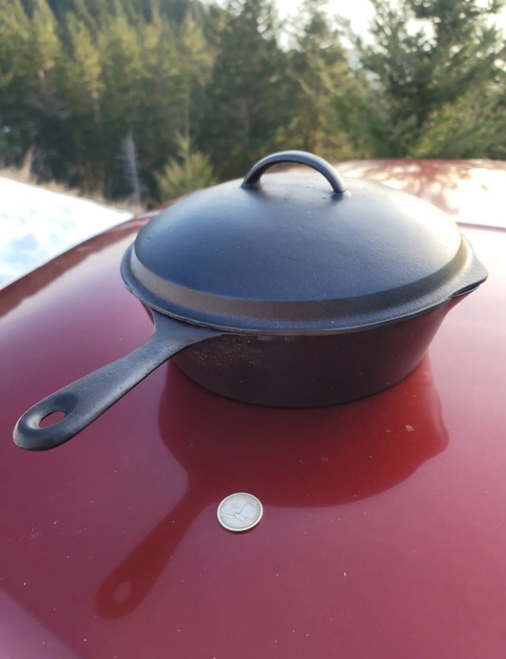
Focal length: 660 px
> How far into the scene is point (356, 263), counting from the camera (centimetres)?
42.7 cm
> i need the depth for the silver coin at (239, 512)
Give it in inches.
16.3 in
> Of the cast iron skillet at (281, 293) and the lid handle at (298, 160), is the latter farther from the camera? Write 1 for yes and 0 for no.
1
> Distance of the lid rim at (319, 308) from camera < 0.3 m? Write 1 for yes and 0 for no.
0
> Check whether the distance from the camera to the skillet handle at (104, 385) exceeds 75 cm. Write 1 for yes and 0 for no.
0
